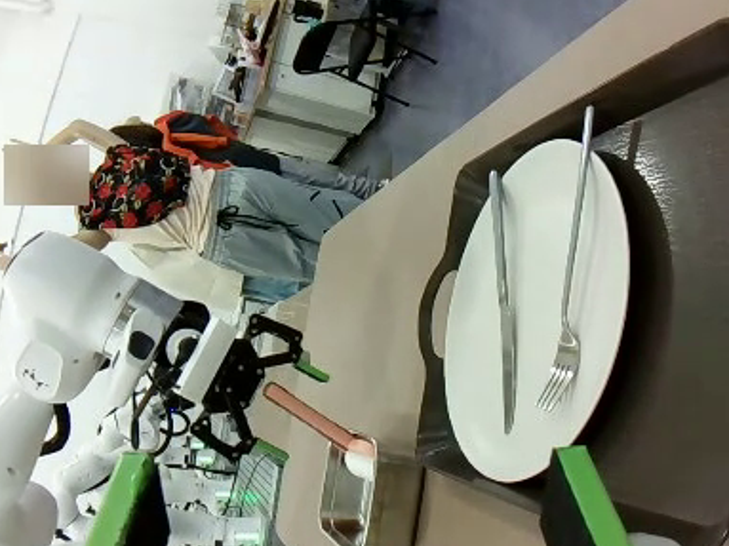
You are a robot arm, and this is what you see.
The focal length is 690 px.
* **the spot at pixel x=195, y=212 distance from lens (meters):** 2.02
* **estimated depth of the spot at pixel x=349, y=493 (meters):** 0.80
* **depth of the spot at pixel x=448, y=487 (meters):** 0.61
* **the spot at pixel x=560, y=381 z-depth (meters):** 0.45
